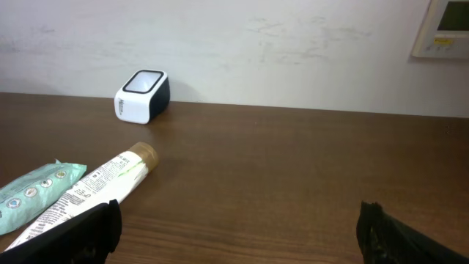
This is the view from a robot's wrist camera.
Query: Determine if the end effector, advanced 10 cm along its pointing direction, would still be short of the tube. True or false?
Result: True
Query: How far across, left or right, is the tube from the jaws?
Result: I need to move sideways to line up with the tube, and the move is 16.2 cm left.
